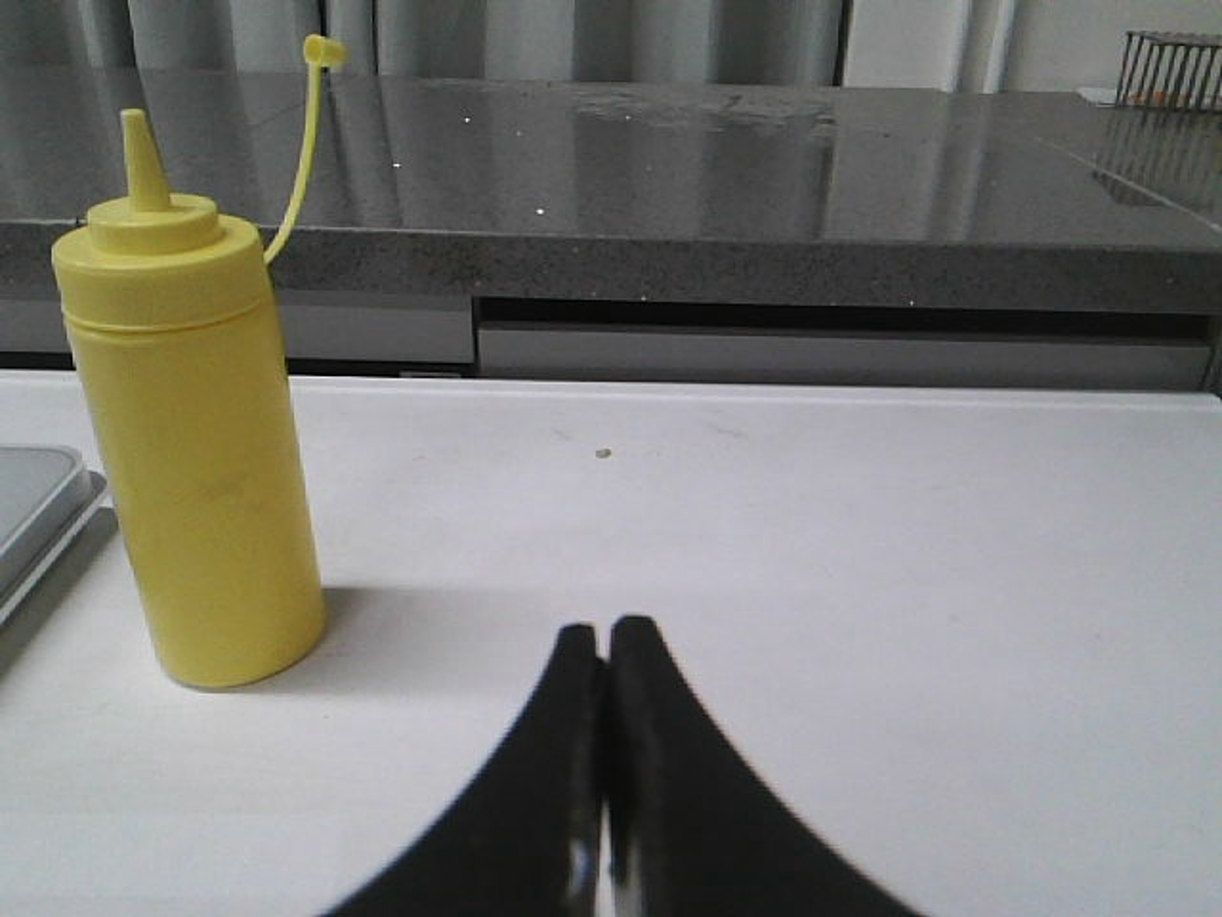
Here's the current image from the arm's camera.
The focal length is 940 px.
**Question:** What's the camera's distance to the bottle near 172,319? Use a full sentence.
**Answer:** The camera is separated from the bottle near 172,319 by 0.285 meters.

